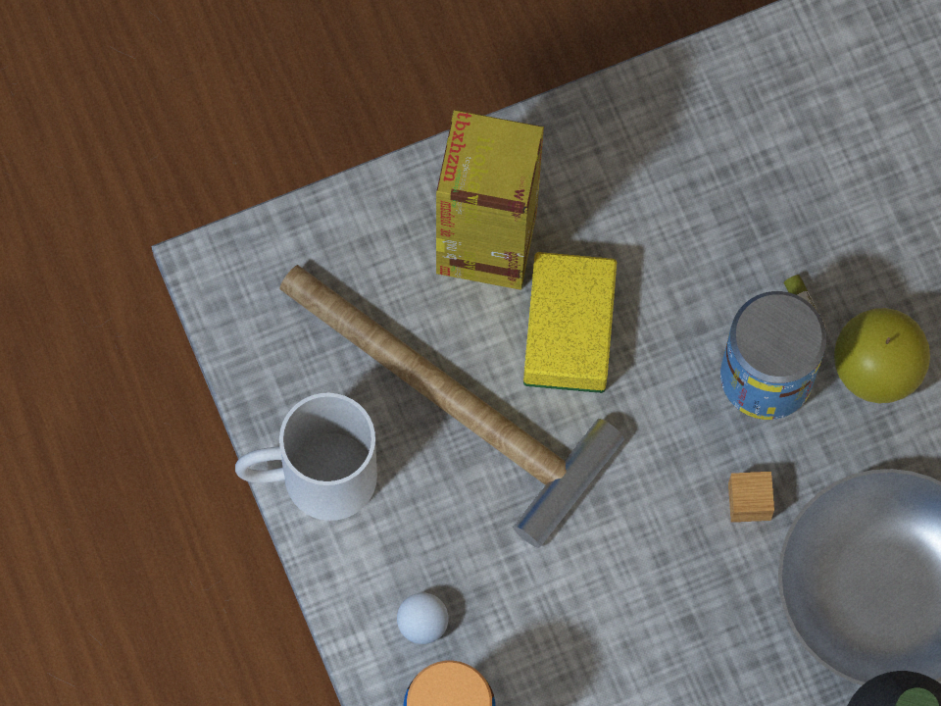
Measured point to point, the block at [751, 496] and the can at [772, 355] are 0.4 feet apart.
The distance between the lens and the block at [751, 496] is 9.5 feet.
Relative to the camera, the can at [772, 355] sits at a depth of 9.4 feet.
